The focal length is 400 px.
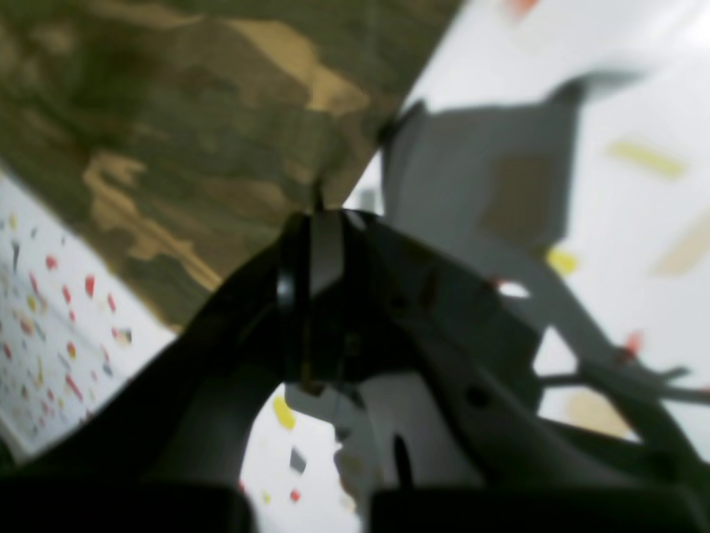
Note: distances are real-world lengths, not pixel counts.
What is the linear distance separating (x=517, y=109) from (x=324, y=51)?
0.165 ft

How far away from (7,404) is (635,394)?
0.477 m

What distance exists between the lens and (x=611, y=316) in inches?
3.62

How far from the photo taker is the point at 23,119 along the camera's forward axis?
0.182 m

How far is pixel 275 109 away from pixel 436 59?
0.046m

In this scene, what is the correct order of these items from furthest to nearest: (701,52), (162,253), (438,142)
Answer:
(162,253) > (438,142) > (701,52)

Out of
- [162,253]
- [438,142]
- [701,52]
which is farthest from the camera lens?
[162,253]

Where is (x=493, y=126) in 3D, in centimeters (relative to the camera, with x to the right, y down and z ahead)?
(3.0, -3.1, 9.2)

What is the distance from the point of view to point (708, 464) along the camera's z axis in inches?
3.60

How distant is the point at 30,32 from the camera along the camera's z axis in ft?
0.532

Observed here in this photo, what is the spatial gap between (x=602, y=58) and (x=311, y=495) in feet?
0.559

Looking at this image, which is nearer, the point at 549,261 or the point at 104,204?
the point at 549,261

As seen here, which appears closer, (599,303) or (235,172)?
(599,303)

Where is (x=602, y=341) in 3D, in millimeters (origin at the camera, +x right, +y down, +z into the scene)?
(55, 17, 94)

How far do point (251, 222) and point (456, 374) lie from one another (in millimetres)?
87

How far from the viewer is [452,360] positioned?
7.0cm

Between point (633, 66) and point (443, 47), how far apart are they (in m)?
0.037

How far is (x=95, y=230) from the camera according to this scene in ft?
0.584

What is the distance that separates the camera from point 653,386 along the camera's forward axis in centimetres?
9.2

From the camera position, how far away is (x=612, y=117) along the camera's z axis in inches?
3.17

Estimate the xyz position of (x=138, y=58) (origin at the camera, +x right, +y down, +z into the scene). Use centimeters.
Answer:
(-7.7, -7.4, 13.7)

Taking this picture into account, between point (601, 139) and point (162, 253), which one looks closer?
point (601, 139)

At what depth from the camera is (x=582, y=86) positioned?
3.21 inches
